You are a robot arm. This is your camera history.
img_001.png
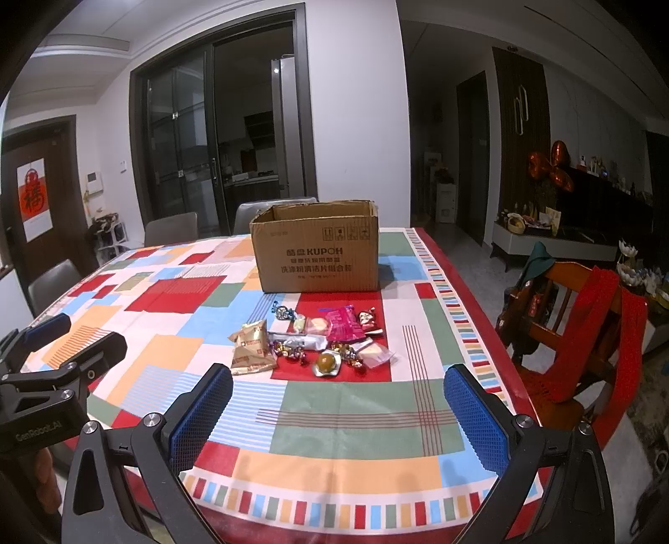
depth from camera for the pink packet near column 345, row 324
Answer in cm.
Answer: 37
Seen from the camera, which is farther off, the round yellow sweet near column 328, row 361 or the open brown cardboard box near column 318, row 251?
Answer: open brown cardboard box
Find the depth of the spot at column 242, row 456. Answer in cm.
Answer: 22
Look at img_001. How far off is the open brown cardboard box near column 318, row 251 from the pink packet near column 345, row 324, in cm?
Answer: 15
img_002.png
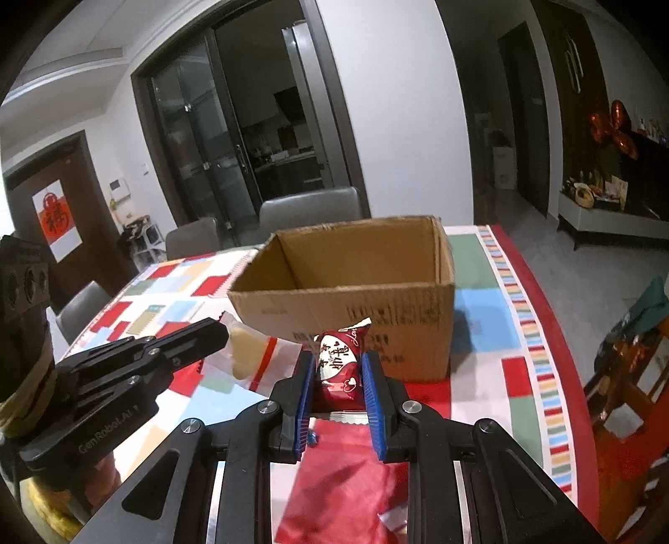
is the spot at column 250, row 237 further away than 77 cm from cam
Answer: yep
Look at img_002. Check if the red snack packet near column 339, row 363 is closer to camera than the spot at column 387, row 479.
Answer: yep
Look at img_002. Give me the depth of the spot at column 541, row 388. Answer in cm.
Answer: 22
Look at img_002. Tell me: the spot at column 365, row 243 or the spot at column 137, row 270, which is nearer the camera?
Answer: spot at column 365, row 243
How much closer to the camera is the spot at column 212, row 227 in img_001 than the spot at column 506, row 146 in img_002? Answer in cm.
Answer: 55
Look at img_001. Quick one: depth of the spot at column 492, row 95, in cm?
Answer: 171
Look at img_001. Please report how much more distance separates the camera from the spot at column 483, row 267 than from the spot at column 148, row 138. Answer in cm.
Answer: 74
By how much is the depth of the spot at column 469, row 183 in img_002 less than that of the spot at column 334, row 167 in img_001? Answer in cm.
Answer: 31
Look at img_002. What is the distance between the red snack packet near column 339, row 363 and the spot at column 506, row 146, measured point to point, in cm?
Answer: 362
